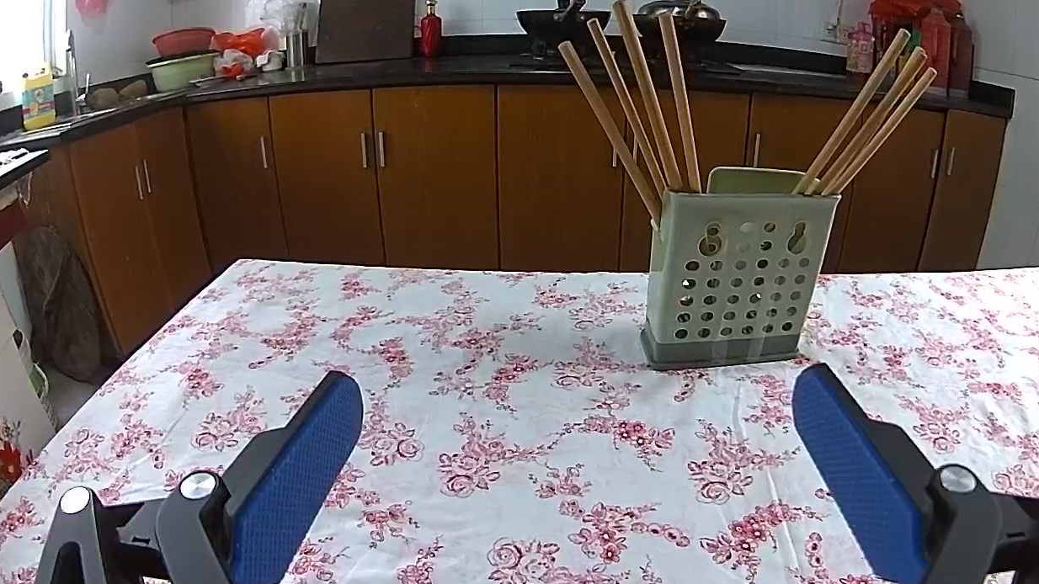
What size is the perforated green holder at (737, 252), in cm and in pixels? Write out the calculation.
Real size ≈ 15.6 cm
Edges: (729, 363), (751, 168)
Apparent size = √((751 − 729)² + (363 − 168)²) = 196 px
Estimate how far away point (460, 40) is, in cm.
191.4
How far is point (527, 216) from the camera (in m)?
1.59
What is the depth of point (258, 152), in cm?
147.8
